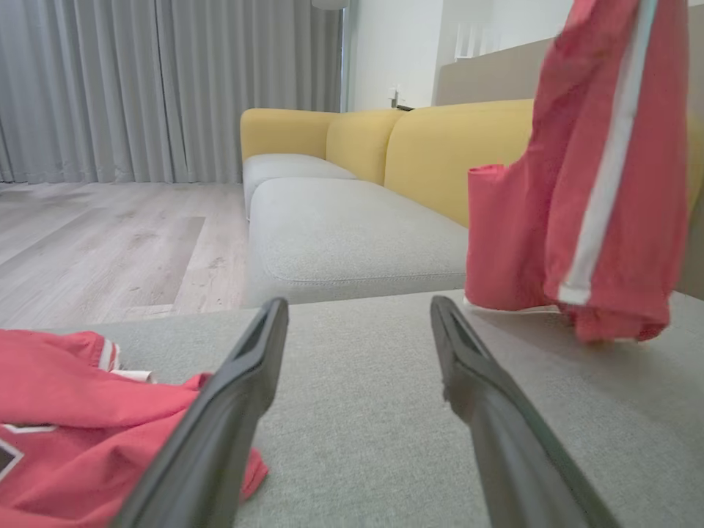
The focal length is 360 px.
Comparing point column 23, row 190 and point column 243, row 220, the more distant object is point column 23, row 190.
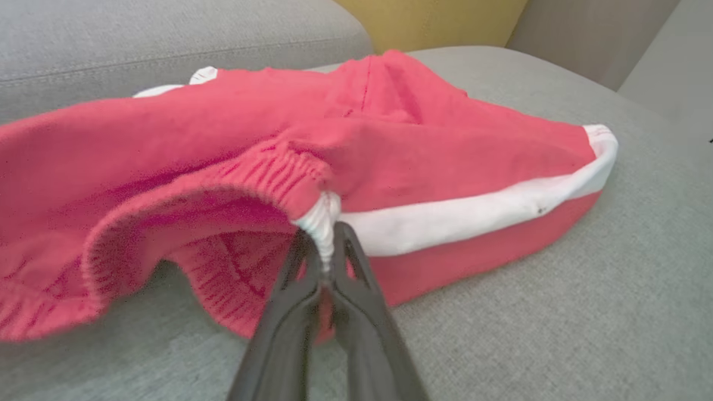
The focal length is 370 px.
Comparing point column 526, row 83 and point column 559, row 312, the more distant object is point column 526, row 83.
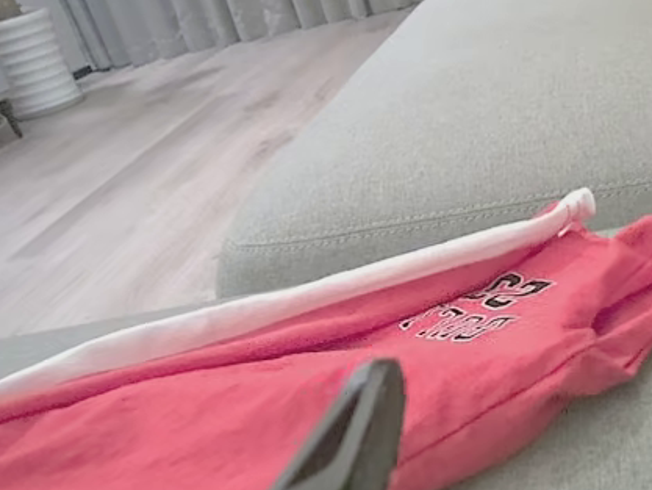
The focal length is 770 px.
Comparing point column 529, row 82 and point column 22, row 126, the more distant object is point column 22, row 126.
